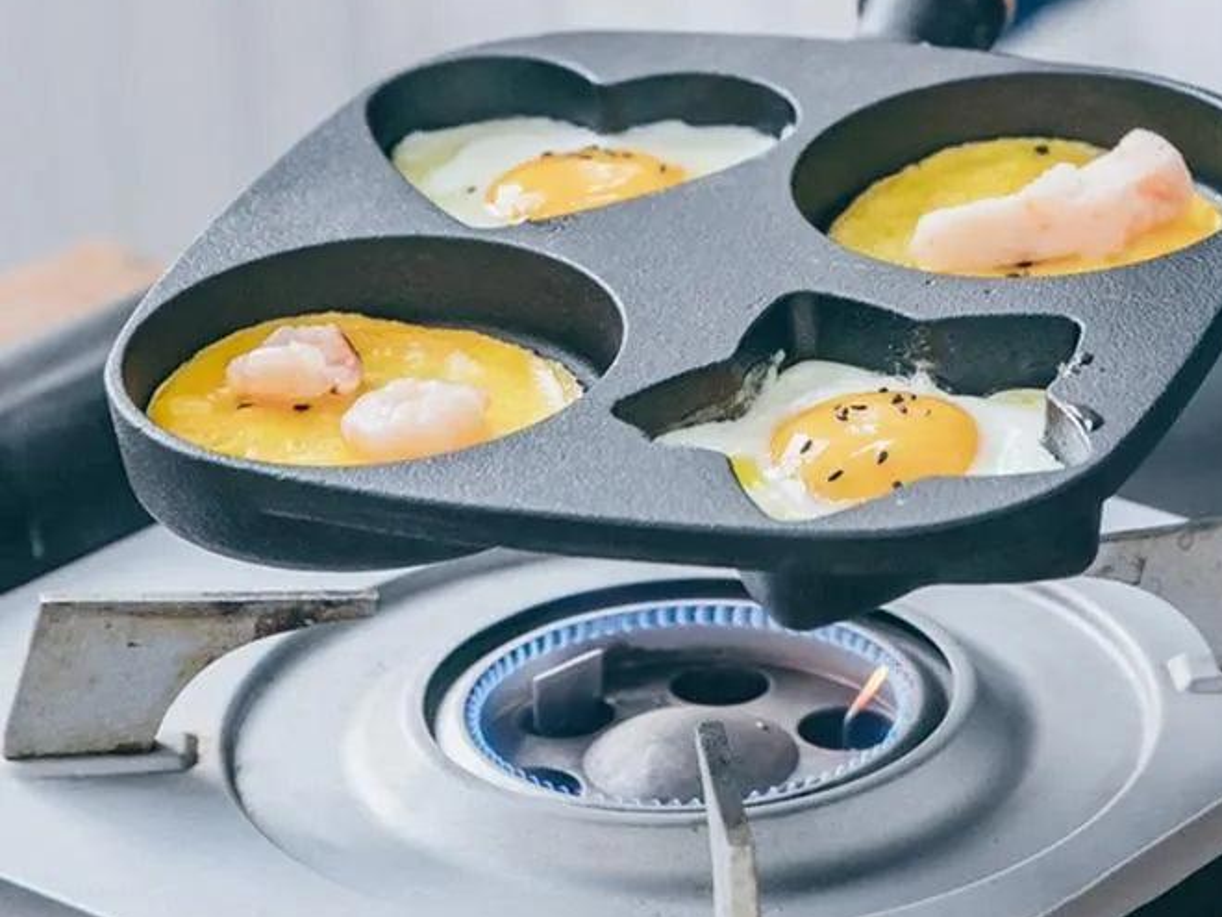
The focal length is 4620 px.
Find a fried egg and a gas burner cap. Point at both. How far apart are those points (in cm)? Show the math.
Fried egg: at (360, 401), depth ≈ 87.1 cm
Gas burner cap: at (674, 684), depth ≈ 92.7 cm
Difference across the image ≈ 8.2 cm
Depth difference = 92.7 - 87.1 = 5.6 cm
Straight-line distance = √(difference across the image² + depth difference²) = √(8.2² + 5.6²) = 9.9 cm
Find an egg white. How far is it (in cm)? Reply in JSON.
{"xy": [830, 380], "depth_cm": 88.5}
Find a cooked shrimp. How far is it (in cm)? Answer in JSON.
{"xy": [1063, 210], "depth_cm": 91.0}
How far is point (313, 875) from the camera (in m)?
0.83
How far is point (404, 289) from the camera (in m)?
0.92
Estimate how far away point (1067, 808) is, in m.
0.86
